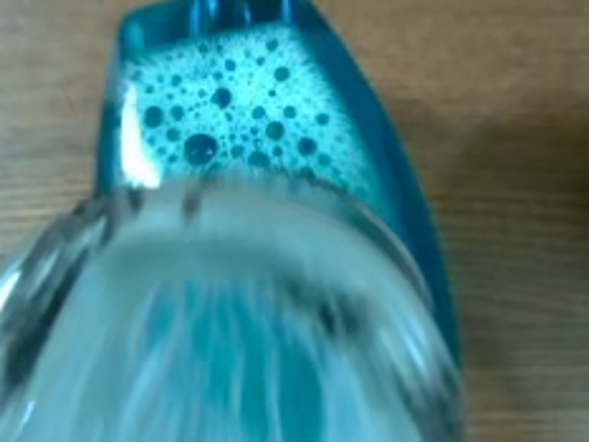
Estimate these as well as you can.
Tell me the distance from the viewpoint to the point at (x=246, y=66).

That's 8.6 cm.

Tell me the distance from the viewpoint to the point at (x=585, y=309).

That's 21.6 cm.

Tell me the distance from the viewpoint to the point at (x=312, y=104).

That's 8.5 cm.

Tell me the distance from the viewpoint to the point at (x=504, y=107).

That's 21.5 cm.

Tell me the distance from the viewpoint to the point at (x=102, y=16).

That's 22.2 cm.

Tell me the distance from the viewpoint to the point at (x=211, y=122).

That's 8.6 cm.

